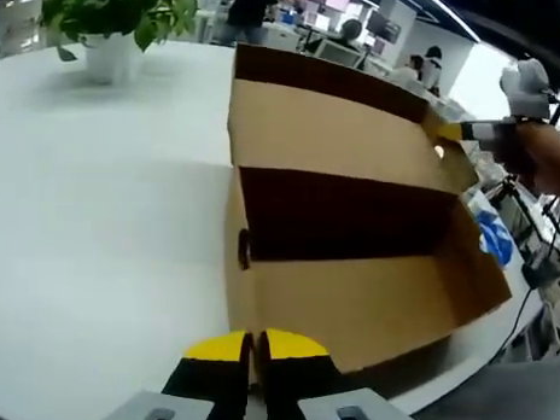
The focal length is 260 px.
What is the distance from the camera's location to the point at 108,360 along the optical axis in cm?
13.6

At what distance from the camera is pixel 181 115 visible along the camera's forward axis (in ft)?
1.32

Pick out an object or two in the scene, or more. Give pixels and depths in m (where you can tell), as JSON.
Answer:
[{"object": "cardboard shoe box", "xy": [343, 295], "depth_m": 0.226}, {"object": "potted plant", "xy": [116, 4]}]

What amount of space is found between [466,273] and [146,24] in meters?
0.63

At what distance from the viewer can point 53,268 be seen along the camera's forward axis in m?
0.16

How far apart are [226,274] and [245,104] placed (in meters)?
0.16

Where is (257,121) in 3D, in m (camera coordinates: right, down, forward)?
(-0.020, -0.082, 0.225)

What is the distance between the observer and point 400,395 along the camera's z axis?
0.19 metres

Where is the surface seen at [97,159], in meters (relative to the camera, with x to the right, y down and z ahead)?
(-0.241, -0.070, 0.271)

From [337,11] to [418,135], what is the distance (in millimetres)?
3438

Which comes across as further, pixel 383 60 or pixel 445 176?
pixel 383 60

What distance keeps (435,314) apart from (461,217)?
125 millimetres

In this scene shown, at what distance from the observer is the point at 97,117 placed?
1.096ft

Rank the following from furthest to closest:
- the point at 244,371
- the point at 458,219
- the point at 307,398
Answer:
the point at 458,219 > the point at 244,371 > the point at 307,398

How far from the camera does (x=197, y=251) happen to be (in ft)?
0.77

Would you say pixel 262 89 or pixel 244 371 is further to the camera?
pixel 262 89

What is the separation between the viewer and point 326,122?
10.00 inches

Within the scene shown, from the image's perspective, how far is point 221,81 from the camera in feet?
1.88
